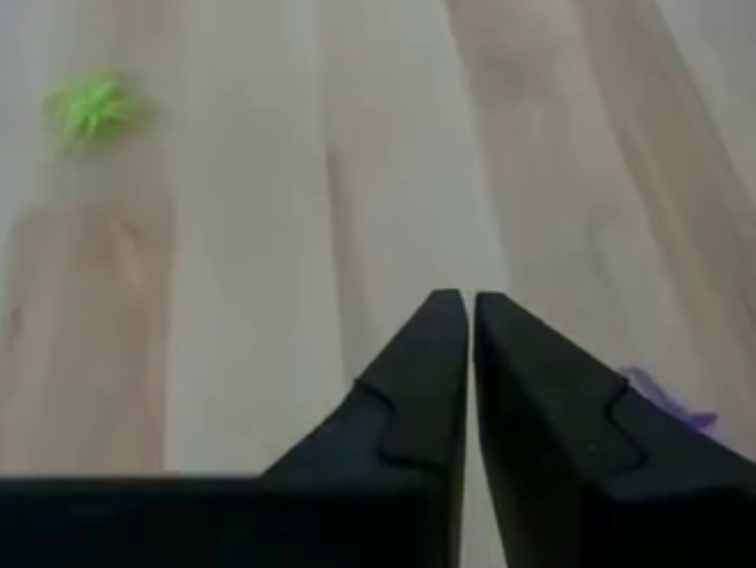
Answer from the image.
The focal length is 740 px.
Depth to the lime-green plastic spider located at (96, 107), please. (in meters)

0.223 m.

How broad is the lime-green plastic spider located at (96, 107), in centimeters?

2.4 cm.

